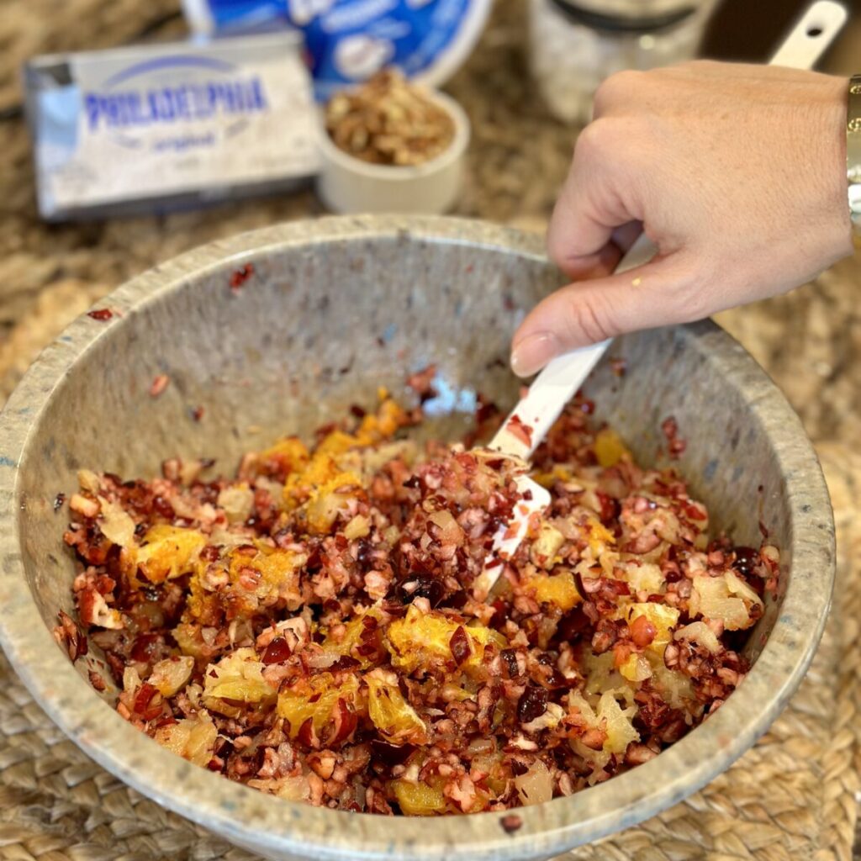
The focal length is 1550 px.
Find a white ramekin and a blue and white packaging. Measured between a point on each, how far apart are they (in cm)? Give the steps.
White ramekin: pixel (394, 180), depth ≈ 68.8 cm
Blue and white packaging: pixel (169, 124), depth ≈ 69.0 cm
Offset in the image plane ≈ 10.3 cm
Depth offset = 69.0 − 68.8 = 0.2 cm
Straight-line distance = √(offset in the image plane² + depth offset²) = √(10.3² + 0.2²) = 10.3 cm
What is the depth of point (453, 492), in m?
0.512
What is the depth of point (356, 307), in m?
0.569
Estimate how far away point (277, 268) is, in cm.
55.1
